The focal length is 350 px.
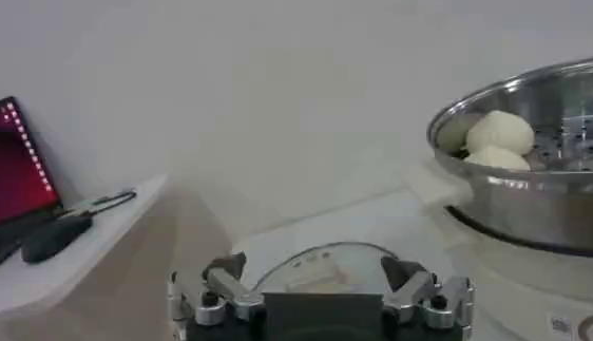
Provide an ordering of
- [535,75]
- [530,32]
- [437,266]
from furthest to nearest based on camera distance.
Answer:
[530,32] > [437,266] > [535,75]

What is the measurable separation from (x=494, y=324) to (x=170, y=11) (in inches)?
28.37

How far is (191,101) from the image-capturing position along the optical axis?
71.9cm

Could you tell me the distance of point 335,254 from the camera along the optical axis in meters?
0.633

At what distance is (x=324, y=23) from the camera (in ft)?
2.121

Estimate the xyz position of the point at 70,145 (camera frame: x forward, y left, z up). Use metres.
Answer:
(0.769, 0.502, 0.056)

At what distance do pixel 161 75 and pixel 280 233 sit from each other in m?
0.414

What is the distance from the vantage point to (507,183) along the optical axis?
283 millimetres

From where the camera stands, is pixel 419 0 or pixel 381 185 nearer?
pixel 419 0

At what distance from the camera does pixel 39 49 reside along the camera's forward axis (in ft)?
2.300

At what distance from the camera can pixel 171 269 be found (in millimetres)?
877

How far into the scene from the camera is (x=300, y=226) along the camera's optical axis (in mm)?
769

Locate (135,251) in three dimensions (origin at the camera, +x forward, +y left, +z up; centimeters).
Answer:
(86.1, 40.0, -20.2)

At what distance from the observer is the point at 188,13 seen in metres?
0.658

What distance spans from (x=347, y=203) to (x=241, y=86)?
1.110 feet

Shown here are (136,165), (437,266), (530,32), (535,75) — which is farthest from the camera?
(136,165)

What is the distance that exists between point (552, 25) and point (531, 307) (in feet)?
1.708

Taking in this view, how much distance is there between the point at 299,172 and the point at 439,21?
1.293 ft

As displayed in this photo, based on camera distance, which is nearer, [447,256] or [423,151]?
[447,256]

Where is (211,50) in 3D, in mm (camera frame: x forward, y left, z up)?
(680, 165, 234)

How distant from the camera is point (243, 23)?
0.657 m

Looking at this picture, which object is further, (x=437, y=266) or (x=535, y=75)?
(x=437, y=266)

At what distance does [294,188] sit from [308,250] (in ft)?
0.516
